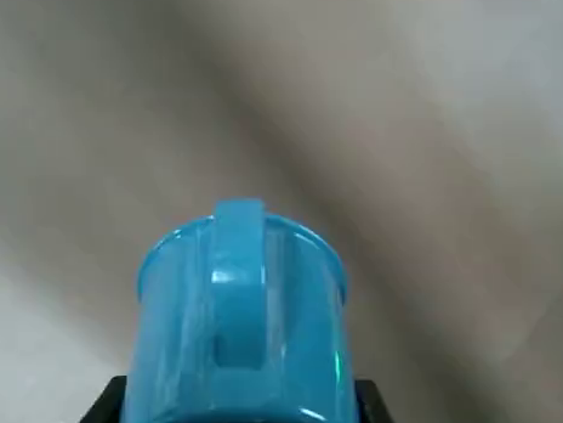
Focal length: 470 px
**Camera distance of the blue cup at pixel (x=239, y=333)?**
108 millimetres.

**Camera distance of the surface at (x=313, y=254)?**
146 millimetres.

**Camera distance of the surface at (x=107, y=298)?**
431 millimetres.

